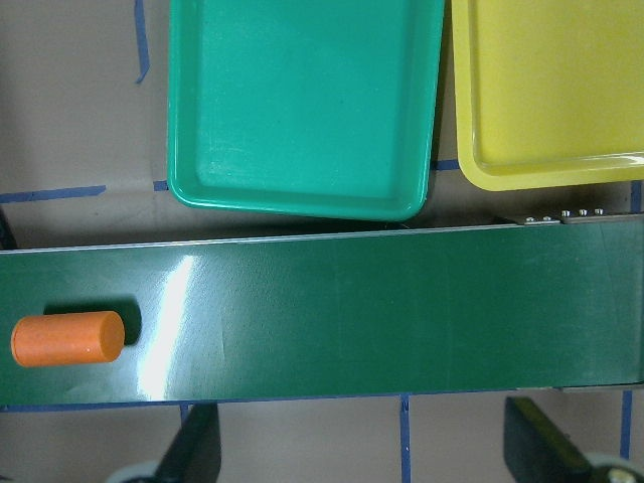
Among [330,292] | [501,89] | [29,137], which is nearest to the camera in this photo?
[330,292]

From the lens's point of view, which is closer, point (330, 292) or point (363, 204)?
point (330, 292)

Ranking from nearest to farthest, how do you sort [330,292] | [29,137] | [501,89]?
[330,292], [501,89], [29,137]

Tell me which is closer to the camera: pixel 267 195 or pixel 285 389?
pixel 285 389

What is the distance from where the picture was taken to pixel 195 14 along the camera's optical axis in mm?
450

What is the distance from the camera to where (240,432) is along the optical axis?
524 mm

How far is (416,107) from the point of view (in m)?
0.451

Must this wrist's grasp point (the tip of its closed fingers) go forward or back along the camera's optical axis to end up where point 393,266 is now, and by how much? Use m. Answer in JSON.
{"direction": "forward", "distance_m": 0.255}

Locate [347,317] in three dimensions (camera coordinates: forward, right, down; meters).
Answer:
(0.423, 0.018, 0.072)

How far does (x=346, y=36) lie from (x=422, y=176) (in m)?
0.155

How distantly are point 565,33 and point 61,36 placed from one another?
1.626ft

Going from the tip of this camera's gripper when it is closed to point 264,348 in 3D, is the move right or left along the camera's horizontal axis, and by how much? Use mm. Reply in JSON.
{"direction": "left", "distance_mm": 70}

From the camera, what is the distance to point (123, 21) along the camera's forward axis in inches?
18.16

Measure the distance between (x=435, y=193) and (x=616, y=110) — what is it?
19.1cm

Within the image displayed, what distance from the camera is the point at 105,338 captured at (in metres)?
0.410

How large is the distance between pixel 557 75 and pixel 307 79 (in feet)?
0.799

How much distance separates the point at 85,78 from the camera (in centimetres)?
47.2

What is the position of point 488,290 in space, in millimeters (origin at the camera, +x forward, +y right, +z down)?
(413, 142, 46)

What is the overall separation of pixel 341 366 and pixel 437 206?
0.187 meters

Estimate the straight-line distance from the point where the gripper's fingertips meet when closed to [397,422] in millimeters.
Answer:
388

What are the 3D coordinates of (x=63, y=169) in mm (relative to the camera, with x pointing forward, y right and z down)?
(487, -277, -72)

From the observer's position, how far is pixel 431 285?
1.361 ft

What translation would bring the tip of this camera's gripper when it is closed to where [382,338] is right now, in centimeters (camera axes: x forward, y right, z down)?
(26.4, 3.9, 3.1)

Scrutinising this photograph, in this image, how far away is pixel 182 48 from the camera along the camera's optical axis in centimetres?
44.2

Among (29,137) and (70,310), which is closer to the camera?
(70,310)

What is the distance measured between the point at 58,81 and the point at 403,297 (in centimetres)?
40.8

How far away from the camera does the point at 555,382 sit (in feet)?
1.374
